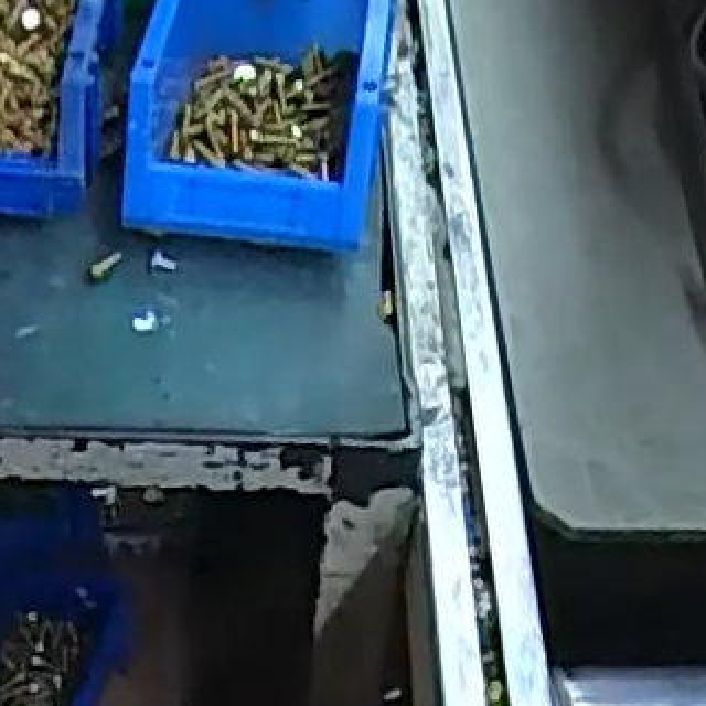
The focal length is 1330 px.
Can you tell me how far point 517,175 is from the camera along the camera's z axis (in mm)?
699

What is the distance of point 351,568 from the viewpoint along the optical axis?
23.72 inches

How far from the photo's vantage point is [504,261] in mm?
652

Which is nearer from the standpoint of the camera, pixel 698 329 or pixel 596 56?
pixel 698 329

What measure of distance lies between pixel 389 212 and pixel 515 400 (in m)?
0.100

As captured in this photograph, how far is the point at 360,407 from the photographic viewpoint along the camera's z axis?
1.793 ft

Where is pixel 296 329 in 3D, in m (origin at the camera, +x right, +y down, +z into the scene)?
(-0.025, -0.010, 0.584)

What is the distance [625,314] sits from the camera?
0.629m

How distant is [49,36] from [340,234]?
6.46 inches

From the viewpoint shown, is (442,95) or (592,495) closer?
(592,495)

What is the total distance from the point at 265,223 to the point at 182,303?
0.051 metres

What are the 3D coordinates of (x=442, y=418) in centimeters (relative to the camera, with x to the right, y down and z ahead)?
(3.8, 2.8, 57.8)

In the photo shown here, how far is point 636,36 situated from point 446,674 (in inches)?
16.26

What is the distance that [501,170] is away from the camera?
701 mm

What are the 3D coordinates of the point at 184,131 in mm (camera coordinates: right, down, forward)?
(-80, -105, 619)

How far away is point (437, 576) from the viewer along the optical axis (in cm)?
52.4

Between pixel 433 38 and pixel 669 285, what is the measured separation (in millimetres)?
206

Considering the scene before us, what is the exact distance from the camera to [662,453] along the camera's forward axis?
57.8cm

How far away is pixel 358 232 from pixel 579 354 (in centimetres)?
11.4

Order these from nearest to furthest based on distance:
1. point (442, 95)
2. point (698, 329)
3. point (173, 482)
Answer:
point (173, 482) → point (698, 329) → point (442, 95)

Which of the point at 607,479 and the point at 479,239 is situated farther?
the point at 479,239

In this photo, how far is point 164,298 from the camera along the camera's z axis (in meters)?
0.583

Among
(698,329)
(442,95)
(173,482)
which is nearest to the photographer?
(173,482)
